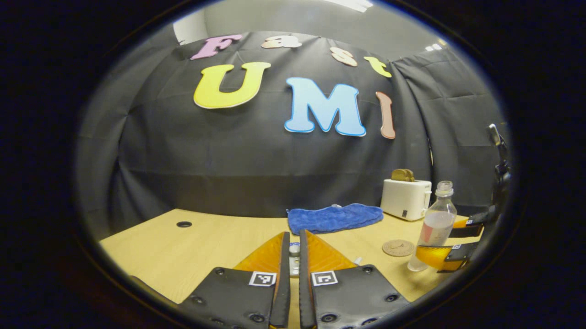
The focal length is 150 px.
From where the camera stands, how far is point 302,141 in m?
0.59

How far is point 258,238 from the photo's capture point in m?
0.38

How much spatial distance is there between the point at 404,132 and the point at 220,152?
3.175ft

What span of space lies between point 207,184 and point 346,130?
654 millimetres

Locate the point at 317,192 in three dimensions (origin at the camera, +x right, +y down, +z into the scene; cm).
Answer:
(10.4, 11.3, 59.6)

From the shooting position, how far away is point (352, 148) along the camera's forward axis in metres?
0.62

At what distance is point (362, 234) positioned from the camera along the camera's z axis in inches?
15.17

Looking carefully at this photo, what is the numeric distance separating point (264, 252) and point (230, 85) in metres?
0.72

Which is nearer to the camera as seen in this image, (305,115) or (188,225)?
(188,225)

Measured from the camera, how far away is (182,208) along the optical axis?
19.65 inches

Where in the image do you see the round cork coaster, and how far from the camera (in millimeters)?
(398, 247), 247 millimeters

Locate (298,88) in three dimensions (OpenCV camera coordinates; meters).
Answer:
(0.025, -0.434, 0.603)

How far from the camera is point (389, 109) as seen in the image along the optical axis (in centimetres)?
65.8

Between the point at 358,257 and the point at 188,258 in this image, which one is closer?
the point at 188,258

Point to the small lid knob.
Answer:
(294,250)

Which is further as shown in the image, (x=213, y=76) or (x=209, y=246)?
(x=213, y=76)

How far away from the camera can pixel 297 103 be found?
0.60 m

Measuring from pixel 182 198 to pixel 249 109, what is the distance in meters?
0.53

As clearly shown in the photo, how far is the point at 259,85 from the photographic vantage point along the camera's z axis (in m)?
0.55
